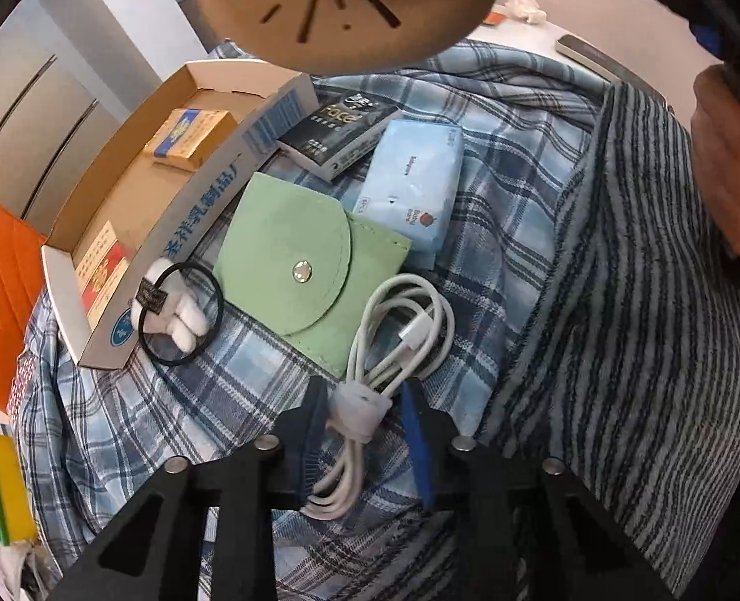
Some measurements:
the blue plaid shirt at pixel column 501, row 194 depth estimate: 15 cm
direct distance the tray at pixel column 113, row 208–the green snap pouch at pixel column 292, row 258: 22 cm
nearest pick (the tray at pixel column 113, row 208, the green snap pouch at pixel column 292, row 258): the green snap pouch
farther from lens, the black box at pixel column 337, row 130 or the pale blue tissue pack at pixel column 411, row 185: the black box
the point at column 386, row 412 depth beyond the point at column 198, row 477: 5 cm
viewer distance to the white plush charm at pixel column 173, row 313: 14 cm
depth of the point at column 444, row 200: 13 cm
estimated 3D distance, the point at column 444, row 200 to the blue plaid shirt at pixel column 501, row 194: 5 cm
